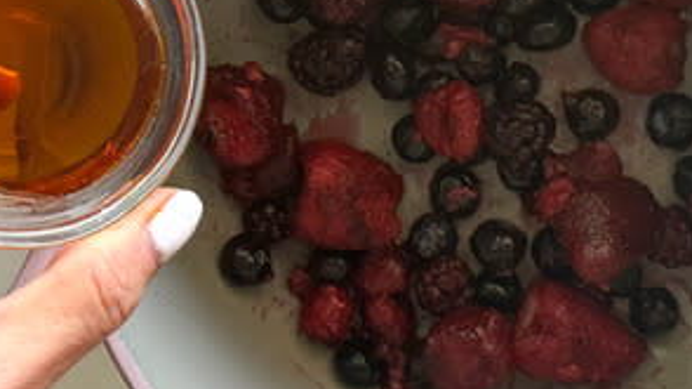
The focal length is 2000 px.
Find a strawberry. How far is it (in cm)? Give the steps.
Location: (573, 338)
Endpoints: (519, 317), (639, 364)
Apparent size = sqrt((639 - 519)^2 + (364 - 317)^2) = 129 px
Actual size ≈ 3.1 cm
Depth = focal length * actual size / apparent size = 2000 * 3.1 / 129 = 48.1 cm
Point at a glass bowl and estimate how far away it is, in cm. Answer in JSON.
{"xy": [12, 62], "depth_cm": 41.1}
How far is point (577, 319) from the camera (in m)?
0.480
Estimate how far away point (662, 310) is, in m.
0.486
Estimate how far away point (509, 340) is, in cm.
48.7
